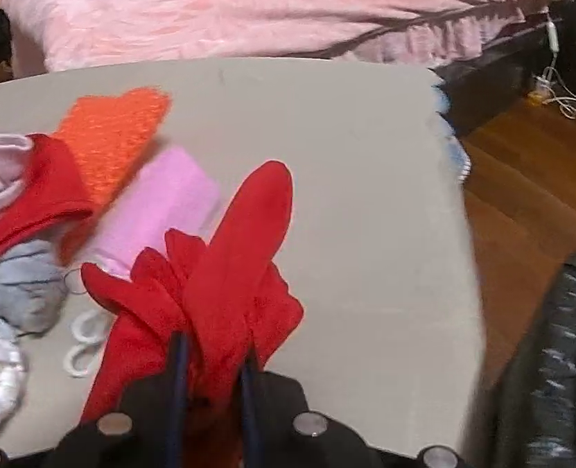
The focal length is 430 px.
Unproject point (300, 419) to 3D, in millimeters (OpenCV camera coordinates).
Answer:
(4, 37, 80)

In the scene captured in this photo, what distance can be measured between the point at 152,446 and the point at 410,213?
0.189 m

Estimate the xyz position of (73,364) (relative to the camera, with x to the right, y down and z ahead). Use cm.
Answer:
(-9.3, 5.8, 16.5)

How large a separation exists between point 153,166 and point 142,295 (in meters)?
0.125

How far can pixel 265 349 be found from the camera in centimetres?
12.1

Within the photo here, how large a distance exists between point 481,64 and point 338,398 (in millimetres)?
1133

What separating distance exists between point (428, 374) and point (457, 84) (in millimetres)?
993

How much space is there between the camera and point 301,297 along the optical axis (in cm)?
19.0

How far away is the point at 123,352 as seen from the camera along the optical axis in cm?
11.6

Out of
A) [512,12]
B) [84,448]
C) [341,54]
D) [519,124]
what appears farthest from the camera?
[519,124]

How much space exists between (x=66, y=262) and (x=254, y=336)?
141 mm

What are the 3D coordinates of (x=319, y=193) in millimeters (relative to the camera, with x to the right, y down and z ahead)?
(18, -23, 240)

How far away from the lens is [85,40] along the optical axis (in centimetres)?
51.8

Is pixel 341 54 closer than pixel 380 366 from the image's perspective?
No

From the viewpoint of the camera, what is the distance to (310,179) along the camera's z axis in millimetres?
251

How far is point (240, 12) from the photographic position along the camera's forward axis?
0.606 m

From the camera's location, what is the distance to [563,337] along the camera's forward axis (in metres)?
0.132

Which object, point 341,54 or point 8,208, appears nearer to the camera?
point 8,208

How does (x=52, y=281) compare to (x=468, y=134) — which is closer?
(x=52, y=281)

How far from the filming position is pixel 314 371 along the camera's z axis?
16.3 cm

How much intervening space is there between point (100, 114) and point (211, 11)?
0.419 meters

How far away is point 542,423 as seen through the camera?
0.107 metres

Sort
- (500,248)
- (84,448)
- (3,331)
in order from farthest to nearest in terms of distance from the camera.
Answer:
(500,248) → (3,331) → (84,448)
